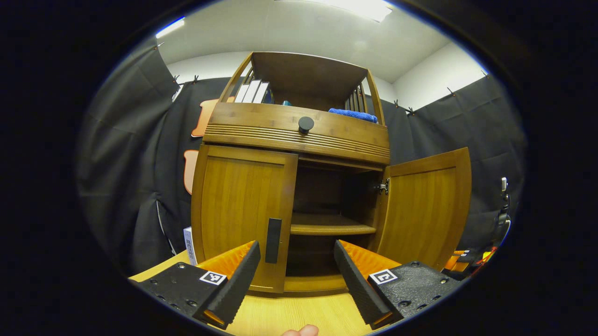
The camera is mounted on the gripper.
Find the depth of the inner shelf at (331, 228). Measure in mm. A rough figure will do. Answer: 392
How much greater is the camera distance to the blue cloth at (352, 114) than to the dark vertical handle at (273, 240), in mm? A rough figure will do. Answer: 118
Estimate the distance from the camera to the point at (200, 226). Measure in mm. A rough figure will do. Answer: 329
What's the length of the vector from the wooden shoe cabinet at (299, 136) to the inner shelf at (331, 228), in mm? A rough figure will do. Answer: 309
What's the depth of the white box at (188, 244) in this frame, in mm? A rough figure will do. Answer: 398
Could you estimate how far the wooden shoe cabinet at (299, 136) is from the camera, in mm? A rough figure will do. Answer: 385
